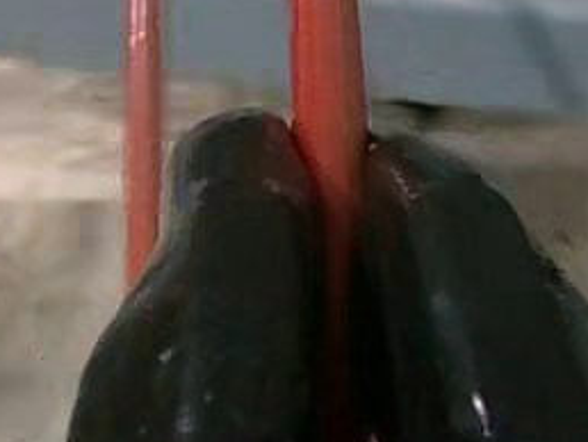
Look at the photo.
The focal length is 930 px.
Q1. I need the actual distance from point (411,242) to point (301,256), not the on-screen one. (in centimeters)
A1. 0.9cm

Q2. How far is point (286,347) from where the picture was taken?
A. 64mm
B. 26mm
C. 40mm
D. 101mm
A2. A

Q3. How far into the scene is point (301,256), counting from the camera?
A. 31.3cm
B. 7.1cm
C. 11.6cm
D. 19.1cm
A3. B

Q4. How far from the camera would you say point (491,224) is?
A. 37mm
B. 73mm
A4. B

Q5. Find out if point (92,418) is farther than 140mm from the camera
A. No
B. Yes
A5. A

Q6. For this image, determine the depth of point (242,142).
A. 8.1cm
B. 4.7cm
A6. A

